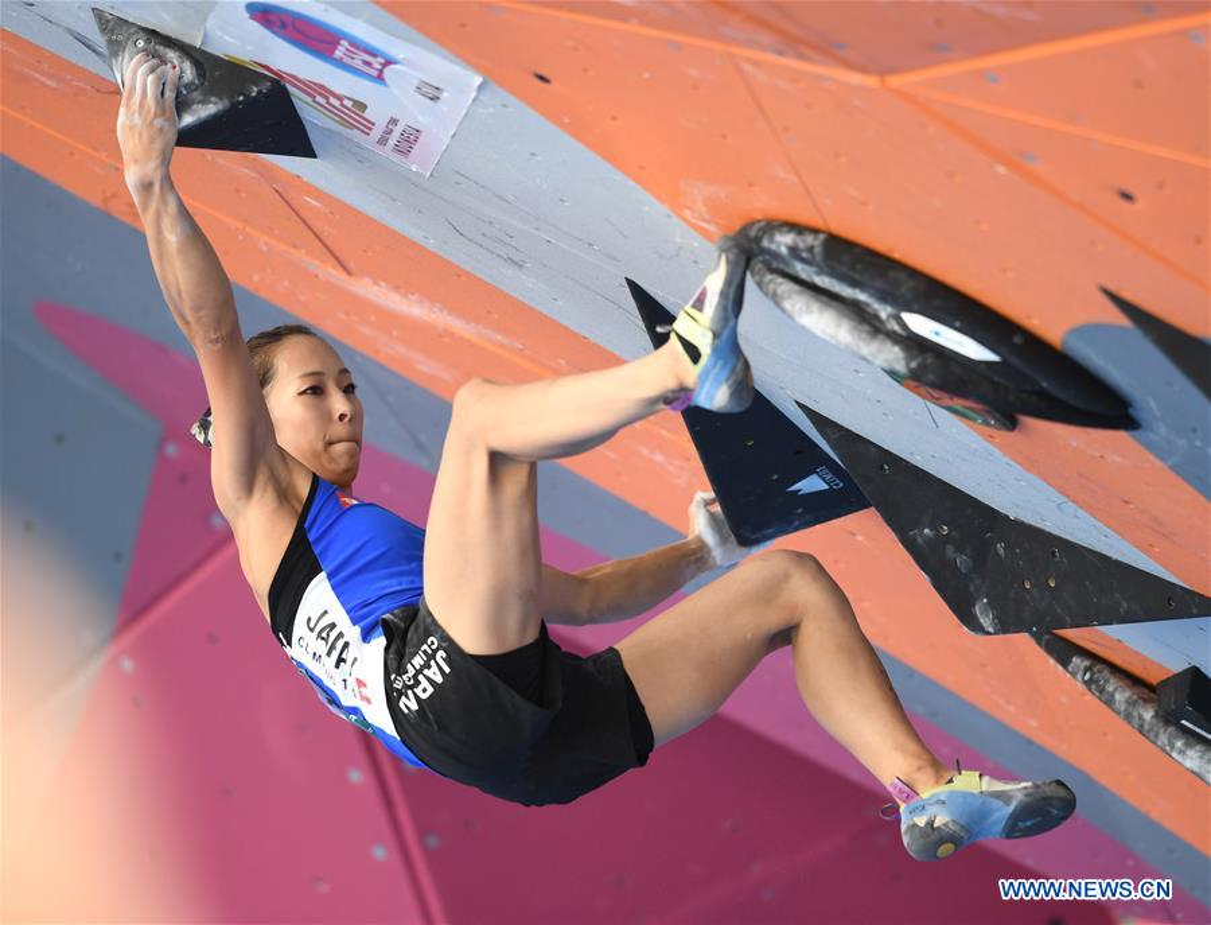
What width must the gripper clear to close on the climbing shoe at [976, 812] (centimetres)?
My estimate is 8.6 centimetres.

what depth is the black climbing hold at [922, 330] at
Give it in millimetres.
I'd estimate 2669 millimetres.

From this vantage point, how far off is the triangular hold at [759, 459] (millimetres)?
It's 3556 millimetres away.

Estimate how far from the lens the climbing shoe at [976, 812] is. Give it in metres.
I'd estimate 2.940 metres.

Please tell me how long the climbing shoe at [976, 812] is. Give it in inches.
About 9.4 inches.

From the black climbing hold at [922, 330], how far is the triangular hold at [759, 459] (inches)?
It comes to 35.7 inches.

